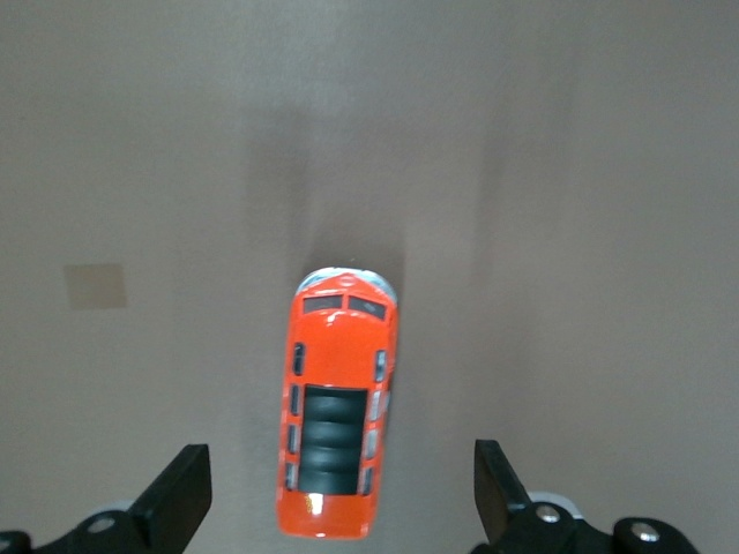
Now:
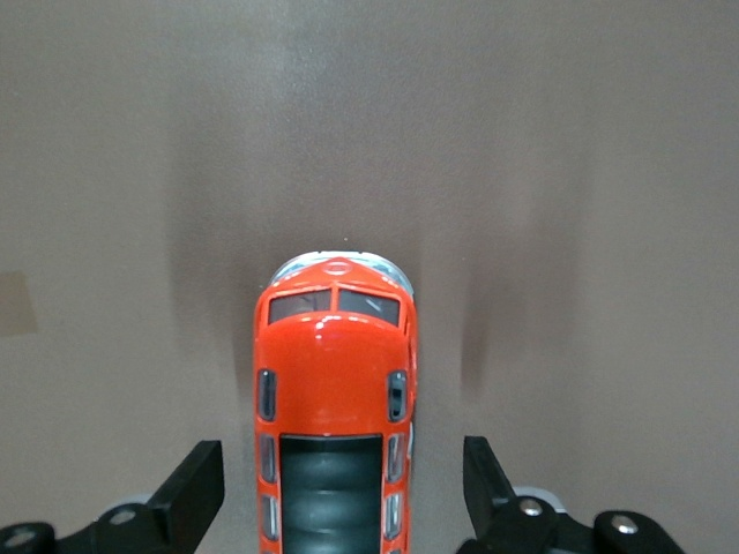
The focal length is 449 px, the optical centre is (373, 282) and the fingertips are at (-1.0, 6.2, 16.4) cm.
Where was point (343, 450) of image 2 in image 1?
[343, 397]
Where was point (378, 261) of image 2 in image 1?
[374, 277]
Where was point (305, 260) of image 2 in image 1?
[325, 273]
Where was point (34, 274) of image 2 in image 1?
[129, 266]
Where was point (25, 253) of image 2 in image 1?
[125, 251]
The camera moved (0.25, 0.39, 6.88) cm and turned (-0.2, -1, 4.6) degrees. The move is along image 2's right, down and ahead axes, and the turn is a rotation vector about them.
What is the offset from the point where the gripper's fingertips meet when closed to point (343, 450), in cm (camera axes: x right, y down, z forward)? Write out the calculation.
Same point in image 1: (343, 397)
Lens distortion: small
Corrected for the turn = (343, 397) rotated by (0.2, 1, -4.6) degrees = (360, 397)
Parallax in y = 397 - 450 = -53 px
Pixels from centre = 397 - 282 = 115 px
Depth = (focal length · move down - pixels from centre · move ahead) / parallax = (449 · 0.39 - 115 · 6.88) / (-53) = (175.11 - 791.2) / (-53) = -616.09 / (-53) = 11.6 cm
Right of the camera = (x - centre x) · depth / focal length = (343 - 373) · 11.6 / 449 = -0.8 cm
Down from the camera = (y - centre y) · depth / focal length = (450 - 282) · 11.6 / 449 = 4.3 cm
From the fingertips = (right, down, depth) - fingertips = (-0.8, 4.3, 11.6) - (-1.0, 6.2, 16.4) = (0.2, -1.9, -4.8) cm
Between the fingers? no
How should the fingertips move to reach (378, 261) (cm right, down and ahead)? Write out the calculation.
Same point in image 1: (374, 277)
Lens distortion: small
Corrected for the turn = (374, 277) rotated by (0.2, 1, -4.6) degrees = (381, 275)
Parallax in y = 275 - 261 = 14 px
Pixels from centre = 275 - 282 = -7 px
Depth = (focal length · move down - pixels from centre · move ahead) / parallax = (449 · 0.39 - (-7) · 6.88) / 14 = (175.11 - (-48.16)) / 14 = 223.27 / 14 = 15.9 cm
Right of the camera = (x - centre x) · depth / focal length = (378 - 373) · 15.9 / 449 = 0.2 cm
Down from the camera = (y - centre y) · depth / focal length = (261 - 282) · 15.9 / 449 = -0.7 cm
From the fingertips = (right, down, depth) - fingertips = (0.2, -0.7, 15.9) - (-1.0, 6.2, 16.4) = (1.2, -6.9, -0.5) cm
Between the fingers? no
